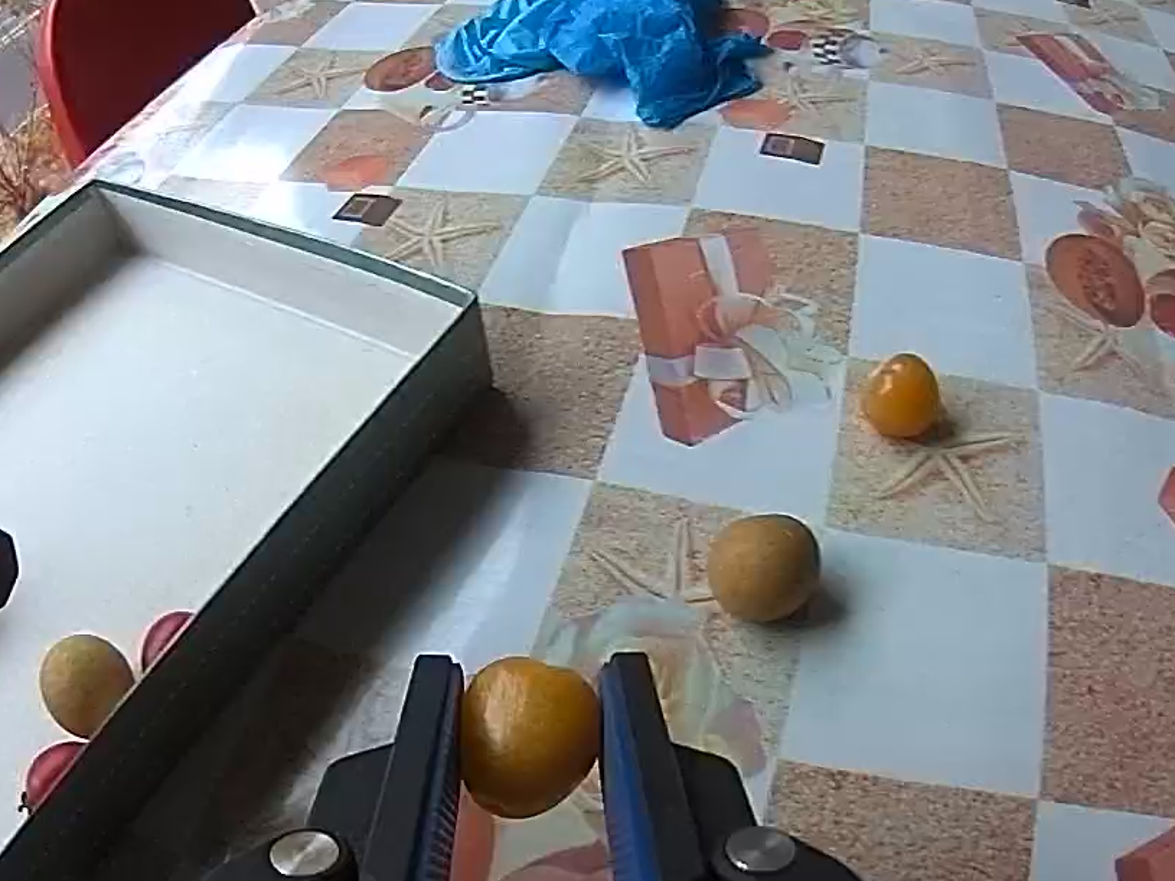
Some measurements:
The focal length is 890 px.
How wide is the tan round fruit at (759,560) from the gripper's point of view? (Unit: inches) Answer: 1.1
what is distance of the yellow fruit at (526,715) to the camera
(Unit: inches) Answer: 4.3
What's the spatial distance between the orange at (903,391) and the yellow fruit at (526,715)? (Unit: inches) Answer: 6.5
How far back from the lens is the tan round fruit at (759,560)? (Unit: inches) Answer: 7.8
